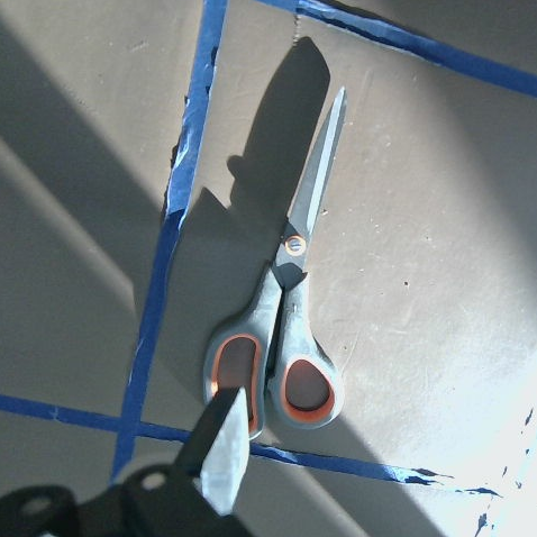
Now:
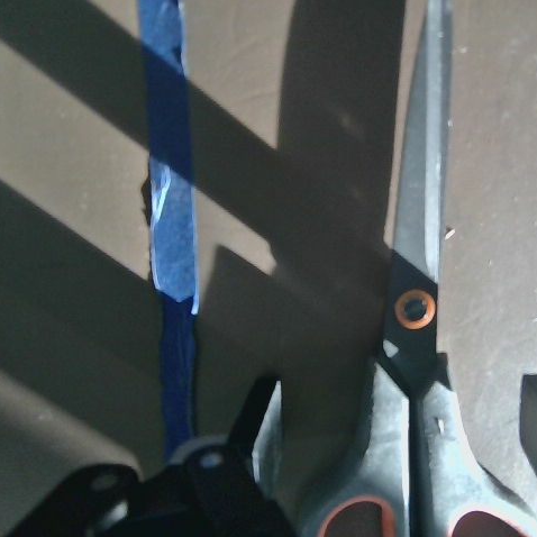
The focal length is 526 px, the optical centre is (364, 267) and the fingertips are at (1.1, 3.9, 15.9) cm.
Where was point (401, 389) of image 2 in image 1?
[279, 284]
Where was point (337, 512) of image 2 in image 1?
[231, 339]
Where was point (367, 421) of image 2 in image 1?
[258, 296]
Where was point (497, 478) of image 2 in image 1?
[321, 347]
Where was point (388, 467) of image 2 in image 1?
[263, 322]
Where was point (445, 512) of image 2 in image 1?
[287, 355]
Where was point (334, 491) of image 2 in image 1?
[232, 327]
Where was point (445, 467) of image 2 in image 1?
[292, 331]
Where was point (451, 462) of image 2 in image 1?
[296, 329]
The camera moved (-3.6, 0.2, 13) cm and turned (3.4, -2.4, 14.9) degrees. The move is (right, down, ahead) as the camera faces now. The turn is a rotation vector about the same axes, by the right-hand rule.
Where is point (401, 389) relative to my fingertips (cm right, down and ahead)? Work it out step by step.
Match in image 1: (279, 284)
Lens distortion: small
Corrected for the turn = (279, 284) rotated by (-3.4, 2.4, -14.9) degrees = (312, 333)
Shift in x = 312 - 401 = -89 px
Pixels from centre = 312 - 364 = -52 px
Depth = (focal length · move right - pixels from centre · move ahead) / shift = (526 · (-3.6) - (-52) · 13) / (-89) = (-1893.6 - (-676)) / (-89) = -1217.6 / (-89) = 13.7 cm
Right of the camera = (x - centre x) · depth / focal length = (401 - 364) · 13.7 / 526 = 1.0 cm
Down from the camera = (y - centre y) · depth / focal length = (389 - 267) · 13.7 / 526 = 3.2 cm
Offset = (right, down, depth) - fingertips = (1.0, 3.2, 13.7) - (1.1, 3.9, 15.9) = (-0.1, -0.7, -2.2) cm
Between the fingers? maybe
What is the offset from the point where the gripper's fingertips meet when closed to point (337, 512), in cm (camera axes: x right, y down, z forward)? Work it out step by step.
Match in image 1: (231, 339)
Lens distortion: small
Corrected for the turn = (231, 339) rotated by (-3.4, 2.4, -14.9) degrees = (280, 399)
Shift in y = 399 - 512 = -113 px
Pixels from centre = 399 - 267 = 132 px
Depth = (focal length · move down - pixels from centre · move ahead) / shift = (526 · 0.2 - 132 · 13) / (-113) = (105.2 - 1716) / (-113) = -1610.8 / (-113) = 14.3 cm
Right of the camera = (x - centre x) · depth / focal length = (337 - 364) · 14.3 / 526 = -0.7 cm
Down from the camera = (y - centre y) · depth / focal length = (512 - 267) · 14.3 / 526 = 6.7 cm
Offset = (right, down, depth) - fingertips = (-0.7, 6.7, 14.3) - (1.1, 3.9, 15.9) = (-1.8, 2.8, -1.6) cm
Between the fingers? no
